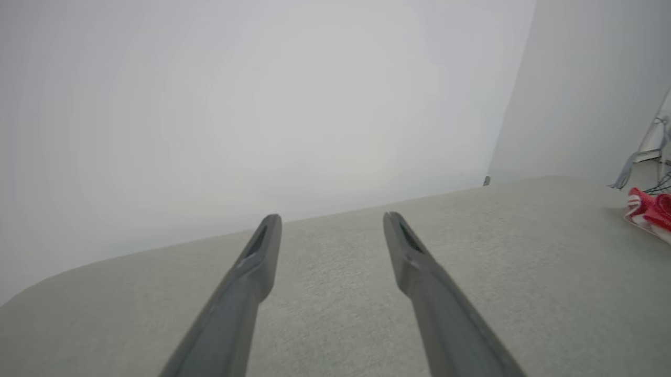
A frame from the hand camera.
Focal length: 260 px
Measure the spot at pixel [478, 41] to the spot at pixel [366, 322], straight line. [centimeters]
60.8 centimeters
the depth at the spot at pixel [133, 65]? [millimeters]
381 millimeters
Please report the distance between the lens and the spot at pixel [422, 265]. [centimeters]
7.6 centimeters
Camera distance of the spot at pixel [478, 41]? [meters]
0.554 meters
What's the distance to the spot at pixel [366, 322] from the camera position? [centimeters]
25.1 centimeters
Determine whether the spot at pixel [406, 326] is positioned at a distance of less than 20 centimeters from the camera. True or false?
false
